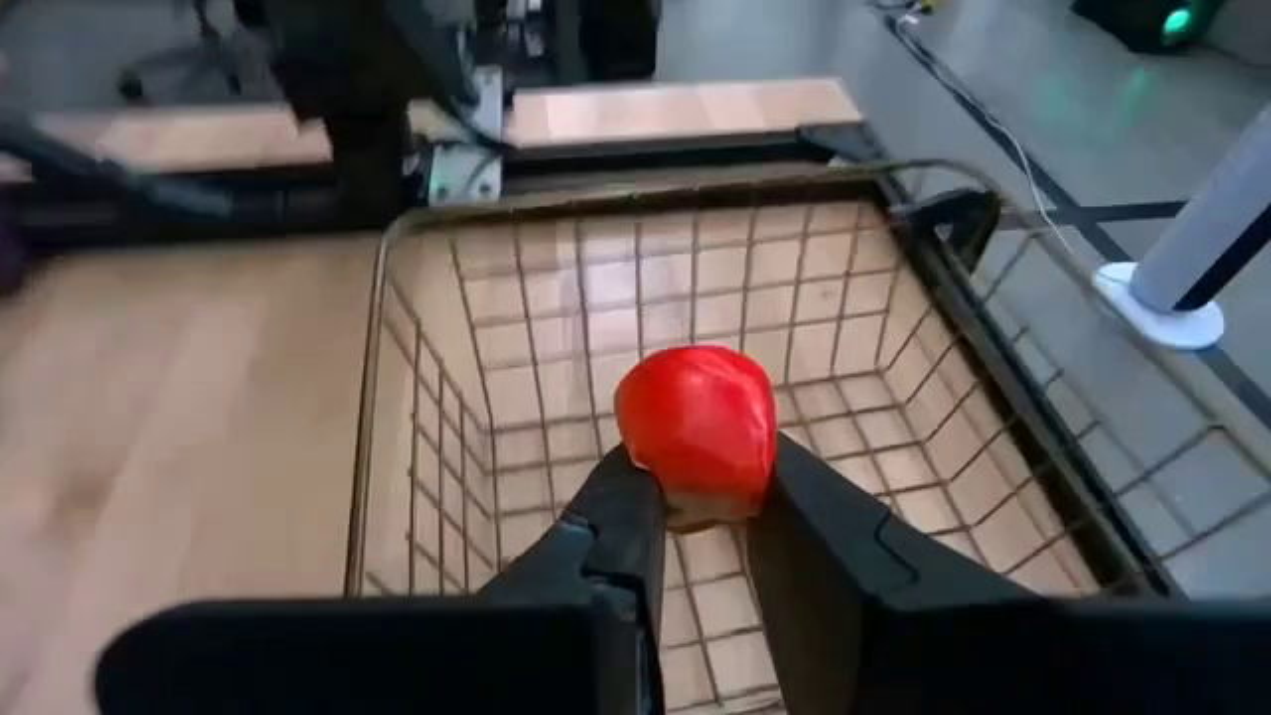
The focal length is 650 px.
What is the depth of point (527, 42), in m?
2.19
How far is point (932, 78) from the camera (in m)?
2.60
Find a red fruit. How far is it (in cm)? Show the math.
Location: (696, 422)
Endpoints: (683, 347), (717, 521)
Span in the image = sqrt((717 - 683)^2 + (521 - 347)^2) = 177 px
Real span: about 2.6 cm
Depth = focal length * real span / span in the image = 650 * 2.6 / 177 = 9.5 cm
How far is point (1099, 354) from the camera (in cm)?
153.7
